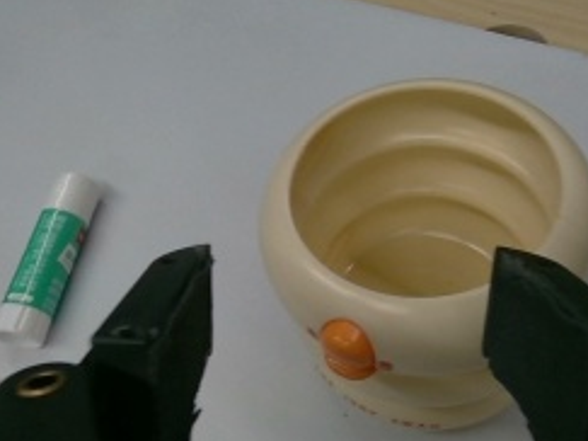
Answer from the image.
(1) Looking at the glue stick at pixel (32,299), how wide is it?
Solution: 2.5 centimetres, roughly.
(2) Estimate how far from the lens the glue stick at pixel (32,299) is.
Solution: Maybe 25.9 centimetres.
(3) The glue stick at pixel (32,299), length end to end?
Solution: I make the glue stick at pixel (32,299) about 9.6 centimetres.
